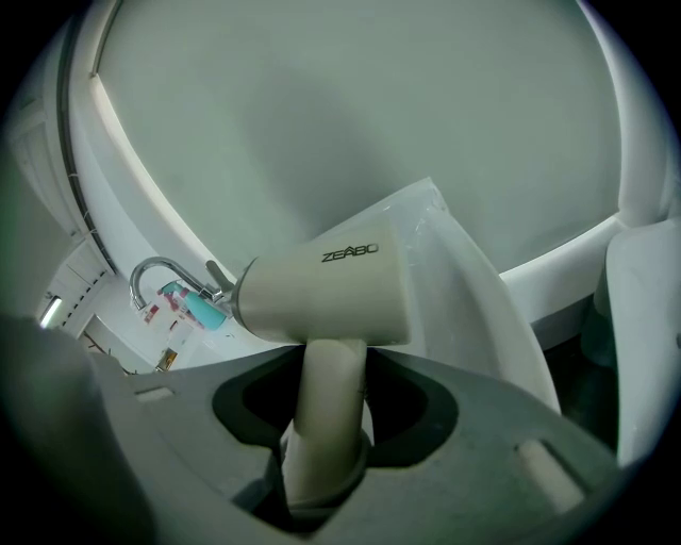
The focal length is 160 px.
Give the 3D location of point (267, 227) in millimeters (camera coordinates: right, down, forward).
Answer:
(-203, -124, 418)

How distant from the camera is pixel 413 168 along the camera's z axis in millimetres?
259

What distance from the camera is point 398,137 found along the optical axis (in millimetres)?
229

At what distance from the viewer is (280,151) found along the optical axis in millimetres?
279

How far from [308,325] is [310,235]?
35.4 centimetres

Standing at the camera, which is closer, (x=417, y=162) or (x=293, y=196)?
(x=417, y=162)

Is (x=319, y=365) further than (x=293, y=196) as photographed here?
No

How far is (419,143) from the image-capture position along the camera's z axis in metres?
0.226

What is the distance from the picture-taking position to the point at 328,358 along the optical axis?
7.8 cm

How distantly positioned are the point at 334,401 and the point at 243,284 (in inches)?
3.57

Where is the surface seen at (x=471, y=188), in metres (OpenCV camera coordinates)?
(0.270, -0.169, 0.253)

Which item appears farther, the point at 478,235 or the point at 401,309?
the point at 478,235

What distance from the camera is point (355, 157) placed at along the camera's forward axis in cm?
26.6

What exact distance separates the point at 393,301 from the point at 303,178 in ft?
1.112

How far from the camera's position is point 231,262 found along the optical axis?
563mm

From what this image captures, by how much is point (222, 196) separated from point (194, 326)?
0.475 m

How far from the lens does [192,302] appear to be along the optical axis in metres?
0.354

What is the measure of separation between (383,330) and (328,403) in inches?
1.91

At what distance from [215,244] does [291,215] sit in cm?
37.7

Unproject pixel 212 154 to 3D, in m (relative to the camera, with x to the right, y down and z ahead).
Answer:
(-0.331, -0.302, 0.293)

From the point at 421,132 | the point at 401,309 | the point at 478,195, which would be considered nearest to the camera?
the point at 401,309

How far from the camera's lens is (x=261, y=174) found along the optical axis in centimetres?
31.8

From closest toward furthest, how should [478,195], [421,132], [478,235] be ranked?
1. [421,132]
2. [478,195]
3. [478,235]
